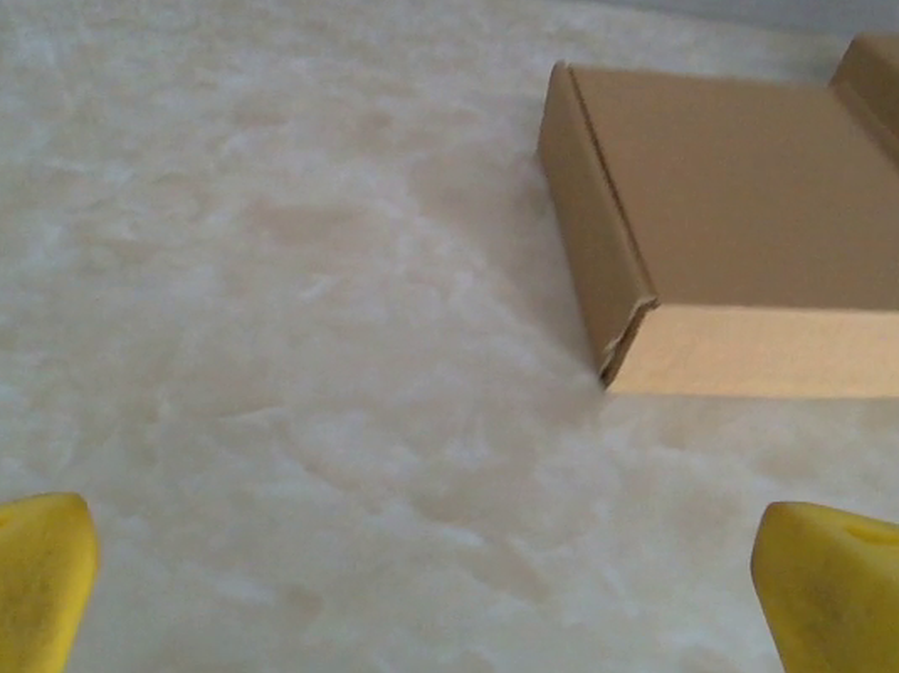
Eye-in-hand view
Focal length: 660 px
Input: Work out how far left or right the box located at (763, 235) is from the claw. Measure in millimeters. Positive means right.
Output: 130
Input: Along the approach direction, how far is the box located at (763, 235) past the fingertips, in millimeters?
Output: 167
